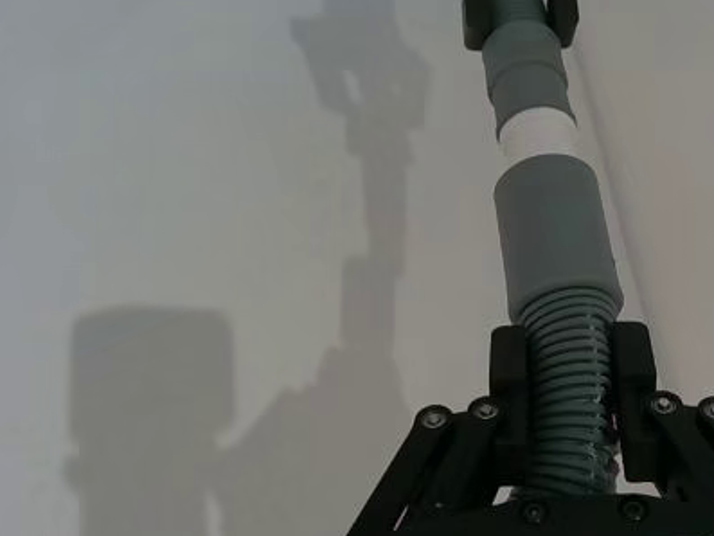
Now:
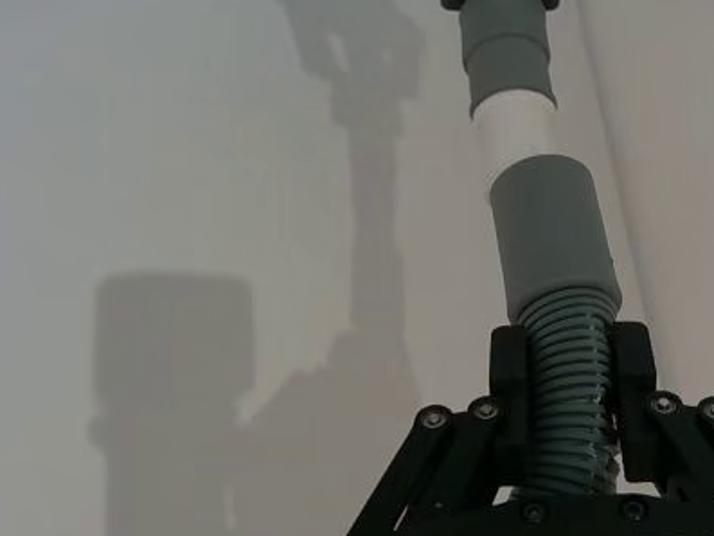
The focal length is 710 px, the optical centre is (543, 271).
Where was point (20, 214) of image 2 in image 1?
[75, 245]
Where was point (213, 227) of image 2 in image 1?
[246, 253]
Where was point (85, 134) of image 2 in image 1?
[129, 169]
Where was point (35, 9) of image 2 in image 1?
[80, 57]
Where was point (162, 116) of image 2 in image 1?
[197, 151]
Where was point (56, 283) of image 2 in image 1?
[109, 307]
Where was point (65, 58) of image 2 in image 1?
[108, 101]
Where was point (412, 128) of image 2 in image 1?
[422, 157]
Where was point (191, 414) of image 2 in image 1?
[233, 425]
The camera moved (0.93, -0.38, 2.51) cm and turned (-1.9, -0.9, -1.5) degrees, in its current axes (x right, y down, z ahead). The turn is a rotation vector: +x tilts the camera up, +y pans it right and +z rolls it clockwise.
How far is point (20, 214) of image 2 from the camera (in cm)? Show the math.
Same point in image 1: (75, 245)
Lens distortion: small
Without the rotation = (75, 245) rotated by (1.9, 0.9, 1.5) degrees = (91, 210)
Disparity in x = 91 − 20 = 71 px
Pixels from centre = 91 − 543 = -452 px
Depth = (focal length × move right − pixels from centre × move ahead) ÷ disparity = (710 × 0.93 − (-452) × 2.51) ÷ 71 = (660.3 − (-1134.52)) ÷ 71 = 1794.82 ÷ 71 = 25.3 cm
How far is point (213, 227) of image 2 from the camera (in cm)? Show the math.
Same point in image 1: (246, 253)
Lens distortion: small
Without the rotation = (246, 253) rotated by (1.9, 0.9, 1.5) degrees = (259, 222)
Disparity in x = 259 − 213 = 46 px
Pixels from centre = 259 − 543 = -284 px
Depth = (focal length × move right − pixels from centre × move ahead) ÷ disparity = (710 × 0.93 − (-284) × 2.51) ÷ 46 = (660.3 − (-712.84)) ÷ 46 = 1373.14 ÷ 46 = 29.9 cm
